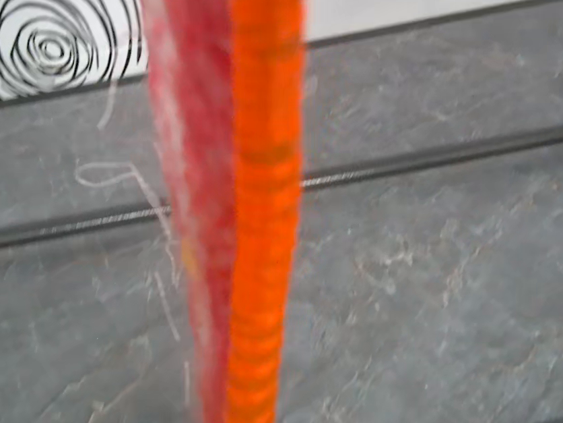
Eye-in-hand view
If you stretched a string from the point at <480, 54> straight to the point at <502, 294>, how long would it be, in millimetres? Roughly is fine. Approximately 235 mm.
If you stretched a string from the point at <371, 312> straight to the point at <436, 101>, how long would it be, in millimetres? Roughly is fine. Approximately 200 mm.
If you stretched a string from the point at <313, 392> straight to the point at <324, 90>, how long would it be, in millimetres? Roughly is fine. Approximately 245 mm.
camera to the point at <436, 101> distance pls
[millimetres] Roughly is fine. The depth is 396 mm.
In terms of distance from the camera, does the point at <480, 54> exceed the point at <313, 392>? Yes
How far does the camera sit from the point at <324, 90>, in millimetres? Roughly is fine. Depth: 401 mm.
I need to know which is nearer the camera, the point at <371, 312> or the point at <471, 205>. The point at <371, 312>, it seems.
